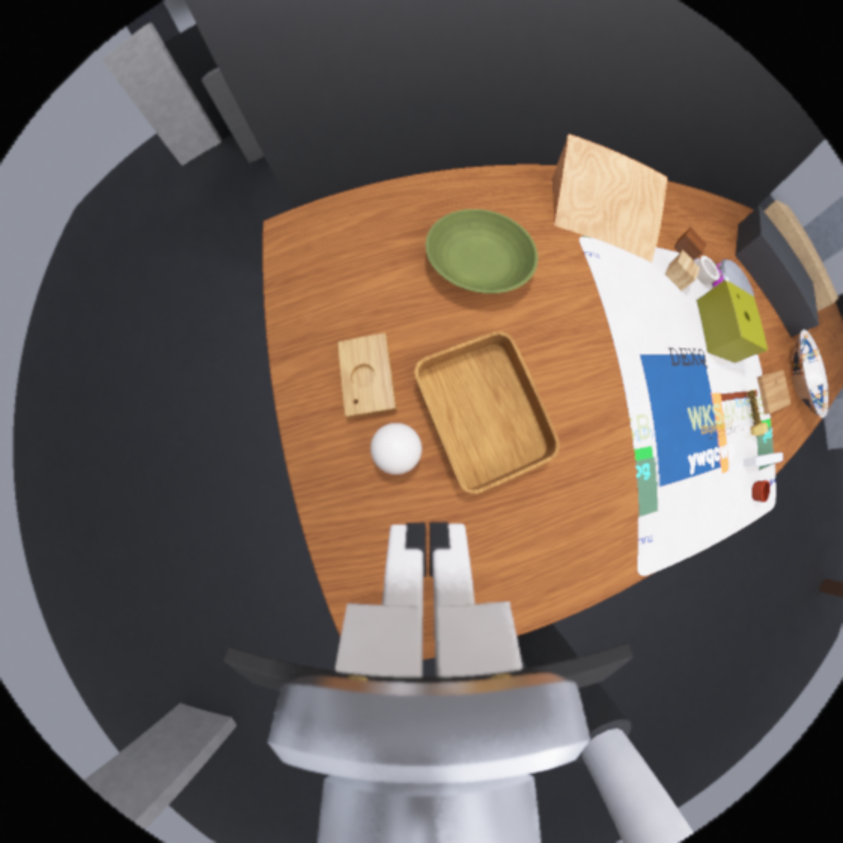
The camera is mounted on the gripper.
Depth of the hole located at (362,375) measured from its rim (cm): 0.7 cm
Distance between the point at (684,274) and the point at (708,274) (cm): 6.8 cm
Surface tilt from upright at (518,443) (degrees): 90 degrees
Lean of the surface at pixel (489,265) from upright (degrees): 90 degrees
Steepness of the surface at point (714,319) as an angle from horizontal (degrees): 90 degrees
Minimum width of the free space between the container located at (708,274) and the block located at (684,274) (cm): 3.0 cm
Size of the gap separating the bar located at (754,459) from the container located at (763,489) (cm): 2.2 cm
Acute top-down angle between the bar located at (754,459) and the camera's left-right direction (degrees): 0 degrees
